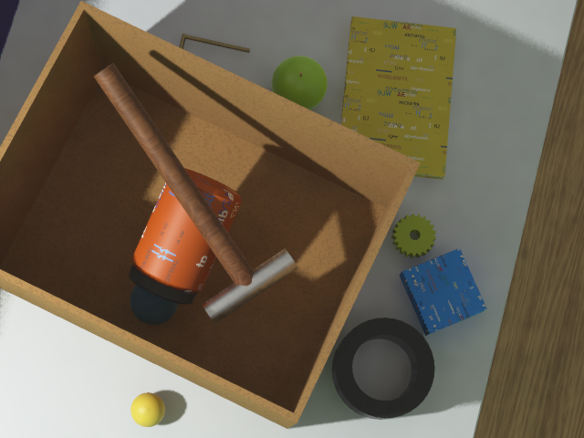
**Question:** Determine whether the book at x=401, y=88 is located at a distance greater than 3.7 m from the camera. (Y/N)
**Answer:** N

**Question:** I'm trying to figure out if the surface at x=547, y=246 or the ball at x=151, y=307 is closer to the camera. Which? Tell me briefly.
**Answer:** The ball at x=151, y=307, I think.

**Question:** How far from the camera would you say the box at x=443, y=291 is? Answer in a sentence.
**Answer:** The depth is 1.47 m.

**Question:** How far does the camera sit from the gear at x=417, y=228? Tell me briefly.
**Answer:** About 1.49 m from the camera.

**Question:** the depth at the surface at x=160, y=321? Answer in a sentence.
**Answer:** It's 1.43 m away.

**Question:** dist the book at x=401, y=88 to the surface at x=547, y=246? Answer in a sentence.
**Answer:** My estimate is 0.76 m.

